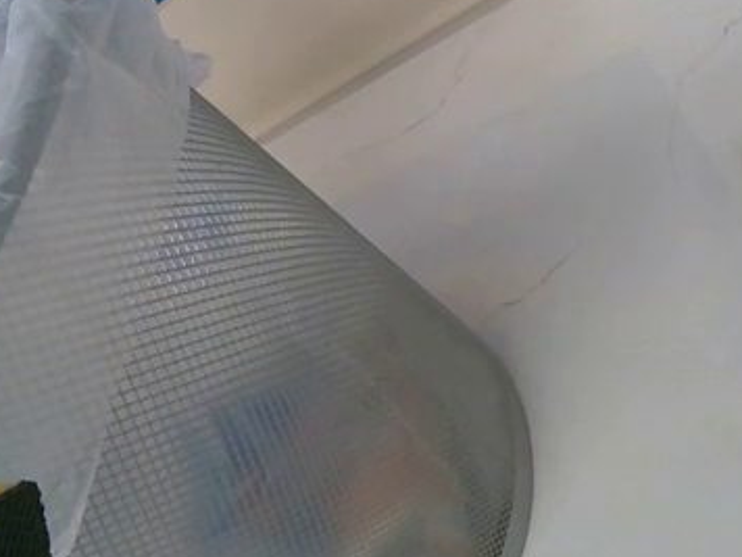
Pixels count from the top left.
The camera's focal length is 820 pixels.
1. Is the bin at (251, 487)'s pixel x-coordinate greater than half the image width?
no
2. Pushing the bin at (251, 487) rightward: does that bring it nearer the image centre?
yes
